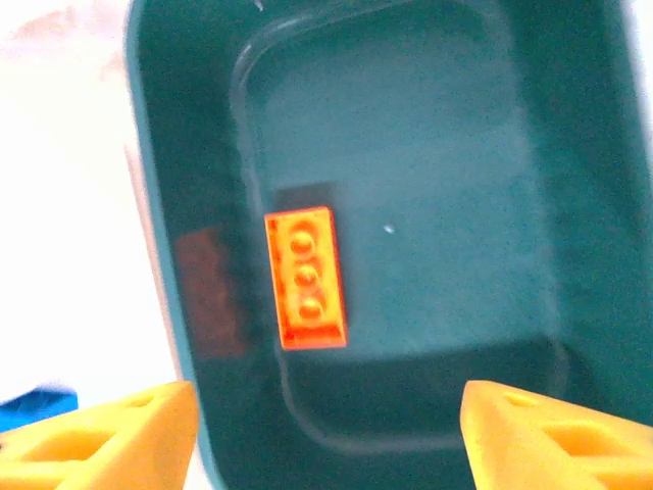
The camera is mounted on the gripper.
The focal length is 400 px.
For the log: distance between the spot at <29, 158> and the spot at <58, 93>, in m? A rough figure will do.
0.04 m
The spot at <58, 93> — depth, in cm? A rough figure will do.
23 cm
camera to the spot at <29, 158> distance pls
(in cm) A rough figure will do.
24 cm
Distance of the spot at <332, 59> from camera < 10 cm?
No
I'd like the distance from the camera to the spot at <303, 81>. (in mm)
200 mm
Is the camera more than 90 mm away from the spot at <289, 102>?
Yes
